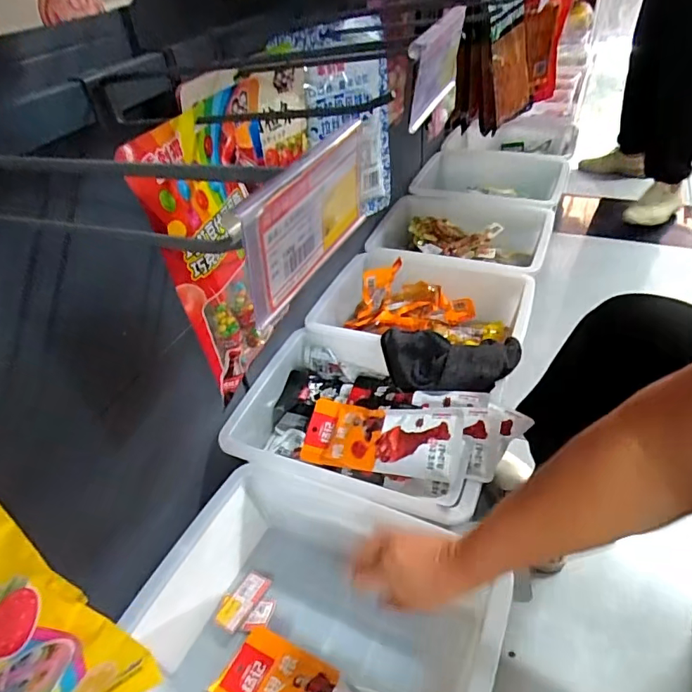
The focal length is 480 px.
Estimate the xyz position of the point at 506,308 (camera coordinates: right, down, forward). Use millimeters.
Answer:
(311, -73, 932)

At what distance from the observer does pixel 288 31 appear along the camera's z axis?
0.553 m

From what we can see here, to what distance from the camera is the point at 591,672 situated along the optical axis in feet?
2.046

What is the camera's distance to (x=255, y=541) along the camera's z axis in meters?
0.673

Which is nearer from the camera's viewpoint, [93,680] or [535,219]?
[93,680]

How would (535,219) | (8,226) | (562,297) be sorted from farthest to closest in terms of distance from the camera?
(562,297), (535,219), (8,226)

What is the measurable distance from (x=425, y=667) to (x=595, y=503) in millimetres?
320

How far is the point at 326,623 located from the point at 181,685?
17.5 cm

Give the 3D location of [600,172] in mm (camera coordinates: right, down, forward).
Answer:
(875, -596, 1658)

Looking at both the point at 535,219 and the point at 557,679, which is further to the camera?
the point at 535,219

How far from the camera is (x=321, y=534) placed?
629 millimetres

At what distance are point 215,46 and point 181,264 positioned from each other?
11.00 inches

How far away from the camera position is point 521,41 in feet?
3.203

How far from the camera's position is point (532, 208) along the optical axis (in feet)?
3.529

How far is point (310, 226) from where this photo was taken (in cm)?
16.7

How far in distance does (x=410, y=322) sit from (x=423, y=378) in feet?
0.806

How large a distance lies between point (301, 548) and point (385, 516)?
159 mm

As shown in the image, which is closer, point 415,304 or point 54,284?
point 54,284

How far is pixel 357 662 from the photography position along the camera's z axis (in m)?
0.554

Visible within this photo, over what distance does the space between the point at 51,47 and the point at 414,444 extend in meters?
0.530

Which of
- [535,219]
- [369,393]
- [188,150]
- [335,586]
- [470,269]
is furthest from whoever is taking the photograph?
[535,219]

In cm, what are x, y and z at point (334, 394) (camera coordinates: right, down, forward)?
(-1.9, 7.9, 78.0)

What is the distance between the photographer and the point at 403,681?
1.743 feet
